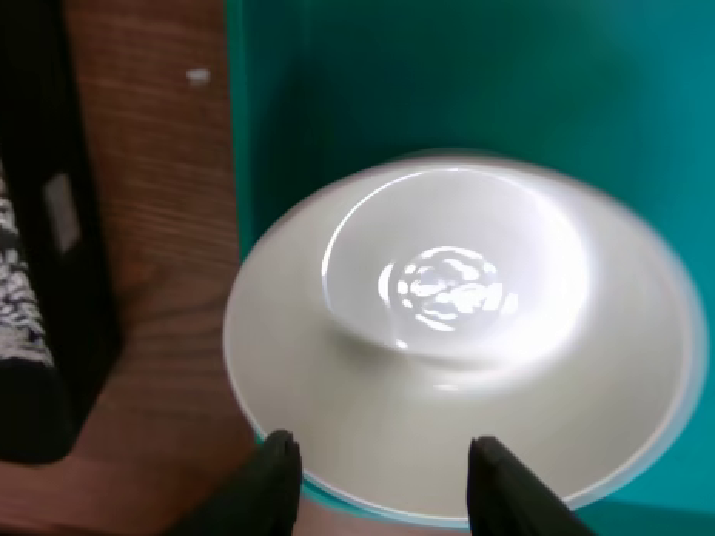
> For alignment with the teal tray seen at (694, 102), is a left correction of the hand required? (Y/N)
N
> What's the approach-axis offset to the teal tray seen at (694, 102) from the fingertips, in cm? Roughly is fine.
7
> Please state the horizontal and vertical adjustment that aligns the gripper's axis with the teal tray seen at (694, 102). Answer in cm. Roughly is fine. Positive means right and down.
[8, -6]
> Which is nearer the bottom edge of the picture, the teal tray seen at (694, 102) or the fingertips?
the fingertips
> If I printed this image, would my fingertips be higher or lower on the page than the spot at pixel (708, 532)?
higher
